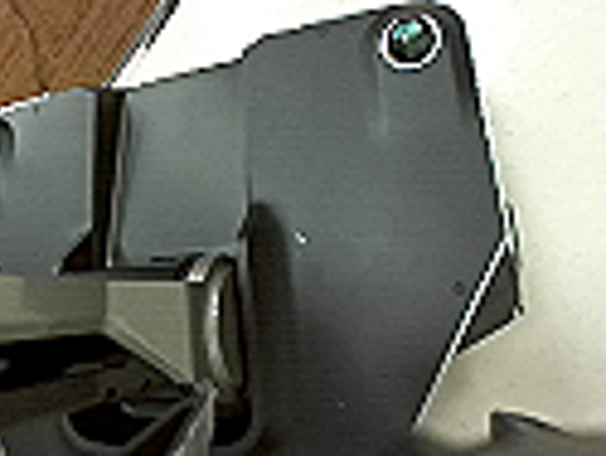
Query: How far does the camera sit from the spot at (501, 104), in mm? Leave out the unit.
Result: 670
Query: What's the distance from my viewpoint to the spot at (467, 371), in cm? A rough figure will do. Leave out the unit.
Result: 64
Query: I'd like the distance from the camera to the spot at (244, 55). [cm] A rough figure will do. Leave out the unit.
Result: 47
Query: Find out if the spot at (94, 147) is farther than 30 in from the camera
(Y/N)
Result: N
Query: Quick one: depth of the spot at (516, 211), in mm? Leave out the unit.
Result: 655
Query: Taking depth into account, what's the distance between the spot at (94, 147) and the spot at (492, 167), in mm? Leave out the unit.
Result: 431
